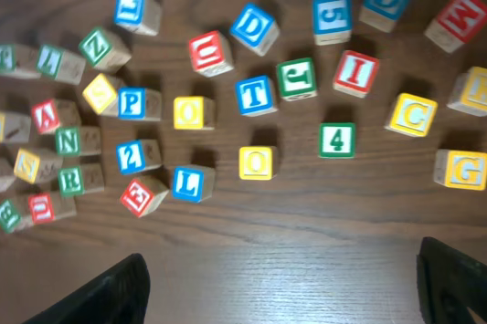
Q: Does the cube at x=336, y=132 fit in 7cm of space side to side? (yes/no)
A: Yes
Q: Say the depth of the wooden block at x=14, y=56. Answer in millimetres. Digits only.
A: 318
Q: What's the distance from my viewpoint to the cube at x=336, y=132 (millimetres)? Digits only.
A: 256
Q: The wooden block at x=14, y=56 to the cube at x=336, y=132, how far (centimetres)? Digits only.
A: 35.3
